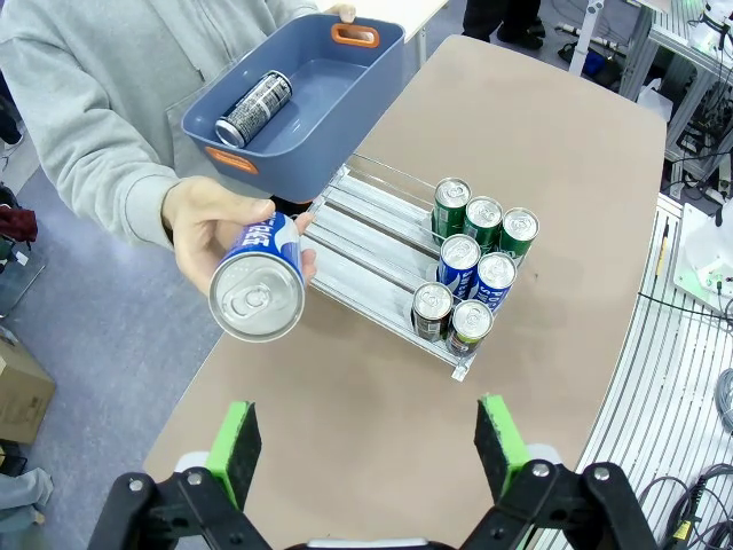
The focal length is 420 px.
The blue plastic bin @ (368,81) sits 18.4 inches from the camera.
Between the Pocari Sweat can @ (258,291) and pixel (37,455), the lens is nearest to the Pocari Sweat can @ (258,291).
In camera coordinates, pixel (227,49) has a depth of 21.3 inches.
